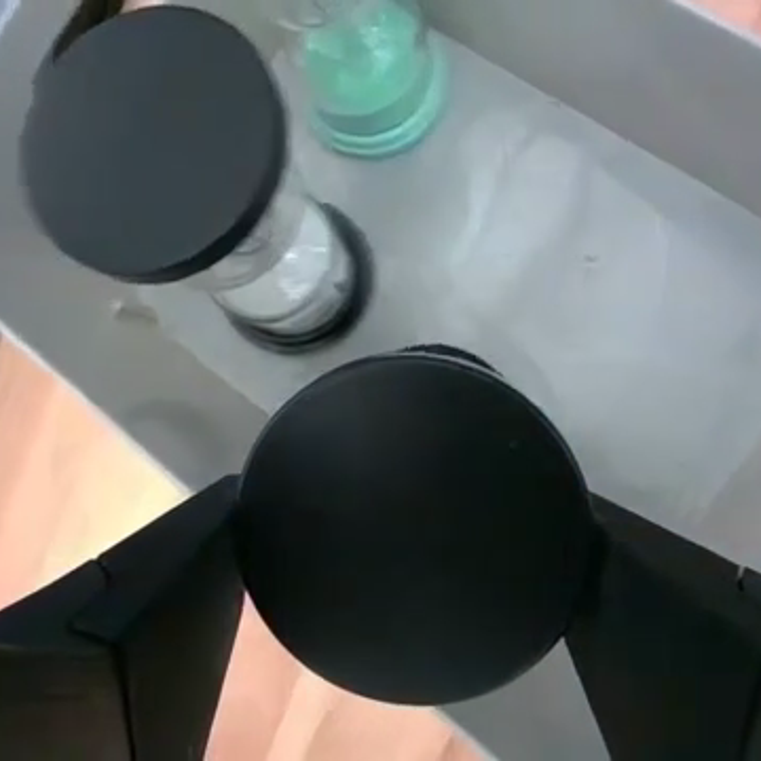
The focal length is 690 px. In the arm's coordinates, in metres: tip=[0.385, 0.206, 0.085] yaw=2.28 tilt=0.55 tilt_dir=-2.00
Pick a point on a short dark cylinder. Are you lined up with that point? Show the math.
Short dark cylinder: pixel (413, 525)
Spot straight below the gripper: (393, 506)
Gap right in the picture ≈ 0.007 m
Gap up in the picture ≈ -0.002 m
Picture right, in the arm's axes = (cos(yaw), sin(yaw)) = (cos(2.28), sin(2.28)) = (-0.651, 0.759)
Picture up, in the arm's axes = (-sin(yaw), cos(yaw)) = (-0.759, -0.651)
Move = gap right × picture right + gap up × picture up = 0.007 × (-0.651, 0.759) + (-0.002) × (-0.759, -0.651) = (-0.003, 0.007) m
Goal = tip + move = (0.385, 0.206) + (-0.003, 0.007) = (0.382, 0.213) m
Distance to move = √((-0.003)² + 0.007²) = 0.008 m
Lined up (within 0.02 m)? 0.008 < 0.02, so yes
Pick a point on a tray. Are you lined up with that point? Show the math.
Tray: pixel (641, 275)
Spot straight below the gripper: (393, 506)
Gap right in the picture ≈ 0.055 m
Gap up in the picture ≈ 0.060 m
Picture right, in the arm's axes = (cos(yaw), sin(yaw)) = (cos(2.28), sin(2.28)) = (-0.651, 0.759)
Picture up, in the arm's axes = (-sin(yaw), cos(yaw)) = (-0.759, -0.651)
Move = gap right × picture right + gap up × picture up = 0.055 × (-0.651, 0.759) + 0.060 × (-0.759, -0.651) = (-0.081, 0.003) m
Goal = tip + move = (0.385, 0.206) + (-0.081, 0.003) = (0.304, 0.209) m
Distance to move = √((-0.081)² + 0.003²) = 0.081 m
Lined up (within 0.02 m)? 0.081 ≥ 0.02, so no
